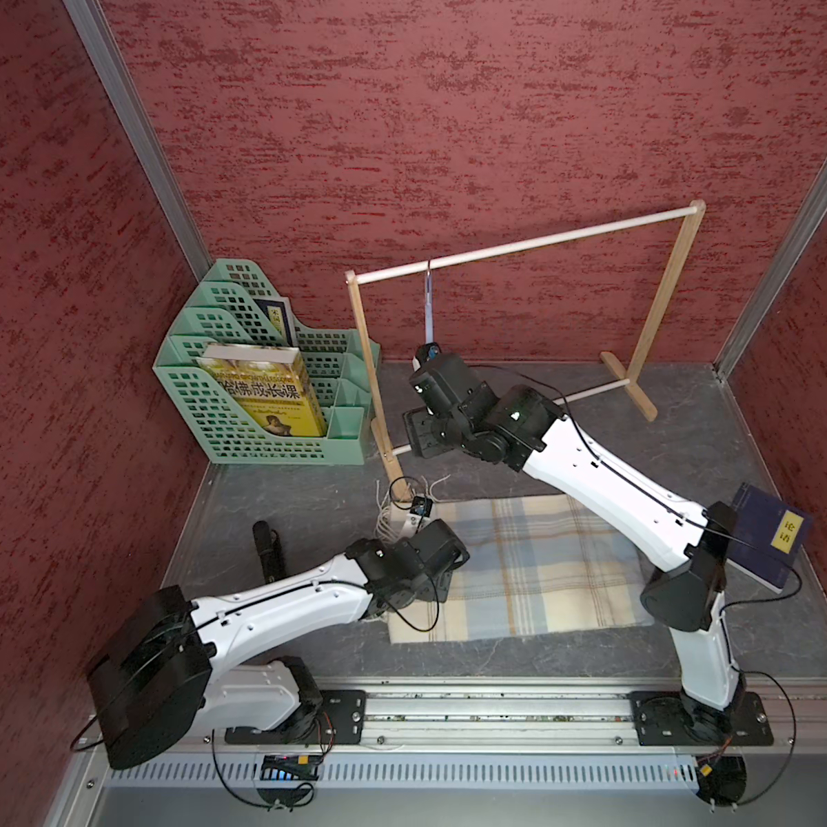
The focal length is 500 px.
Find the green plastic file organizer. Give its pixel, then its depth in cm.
(249, 383), 89.6 cm
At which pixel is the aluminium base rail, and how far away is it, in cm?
(404, 720), 76.9 cm
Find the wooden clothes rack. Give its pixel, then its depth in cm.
(635, 384), 117.9 cm
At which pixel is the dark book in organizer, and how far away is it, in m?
(278, 311), 1.104 m
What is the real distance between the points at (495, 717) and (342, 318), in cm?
86.0
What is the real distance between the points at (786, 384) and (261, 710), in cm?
110.0
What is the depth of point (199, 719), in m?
0.490
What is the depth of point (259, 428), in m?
0.963
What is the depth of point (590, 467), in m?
0.504
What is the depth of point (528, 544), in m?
0.917
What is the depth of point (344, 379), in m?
1.083
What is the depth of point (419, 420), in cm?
66.7
